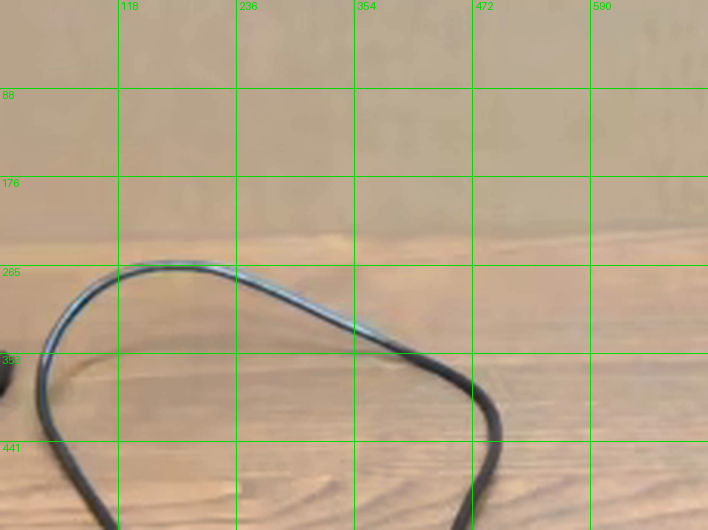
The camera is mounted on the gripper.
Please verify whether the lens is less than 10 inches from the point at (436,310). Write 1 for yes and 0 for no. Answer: 0
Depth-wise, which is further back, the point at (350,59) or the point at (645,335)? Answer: Between the point at (350,59) and the point at (645,335), the greater distance from the camera belongs to the point at (350,59).
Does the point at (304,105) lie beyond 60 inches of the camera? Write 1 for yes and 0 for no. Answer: 0
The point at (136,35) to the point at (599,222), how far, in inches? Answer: Measured in 3D, the distance from the point at (136,35) to the point at (599,222) is 11.6 inches.
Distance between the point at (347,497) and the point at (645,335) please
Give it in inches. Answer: The actual distance between the point at (347,497) and the point at (645,335) is close to 7.4 inches.
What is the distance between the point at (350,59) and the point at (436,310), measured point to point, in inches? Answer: The Euclidean distance from the point at (350,59) to the point at (436,310) measures 6.4 inches.
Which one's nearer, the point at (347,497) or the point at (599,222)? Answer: From the camera's viewpoint, the closer of the point at (347,497) and the point at (599,222) is the point at (347,497).
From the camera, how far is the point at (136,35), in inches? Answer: The range from the camera to the point at (136,35) is 23.5 inches.
